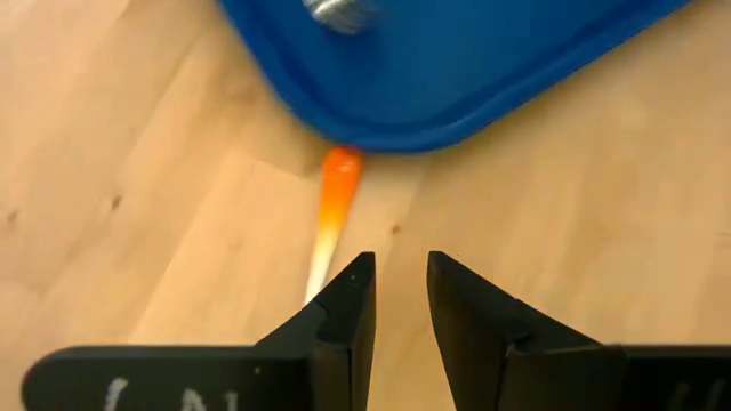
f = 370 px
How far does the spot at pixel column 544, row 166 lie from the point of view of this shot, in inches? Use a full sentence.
The depth of the spot at pixel column 544, row 166 is 7.3 in.
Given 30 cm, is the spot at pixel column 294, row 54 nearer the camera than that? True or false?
true
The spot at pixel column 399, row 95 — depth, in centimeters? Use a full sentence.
The depth of the spot at pixel column 399, row 95 is 18.9 cm.
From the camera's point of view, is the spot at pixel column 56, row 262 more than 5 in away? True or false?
true
